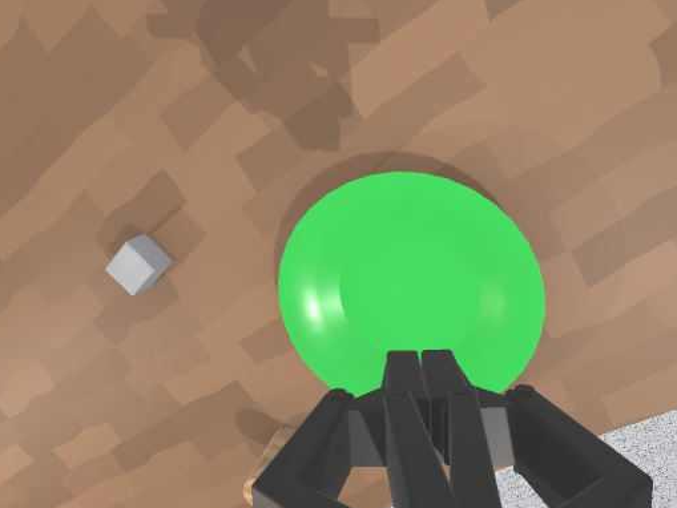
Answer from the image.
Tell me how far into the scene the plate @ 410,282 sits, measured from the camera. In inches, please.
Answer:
11.9 inches
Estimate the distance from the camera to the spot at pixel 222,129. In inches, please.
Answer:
12.3 inches
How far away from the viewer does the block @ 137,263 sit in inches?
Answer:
13.3 inches
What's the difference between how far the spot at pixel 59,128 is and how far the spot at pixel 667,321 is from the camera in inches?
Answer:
3.1 inches
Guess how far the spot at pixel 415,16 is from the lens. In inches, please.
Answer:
10.2 inches
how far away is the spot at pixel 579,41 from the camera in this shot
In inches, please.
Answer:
9.4 inches
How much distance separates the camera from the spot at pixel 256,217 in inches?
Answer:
12.8 inches
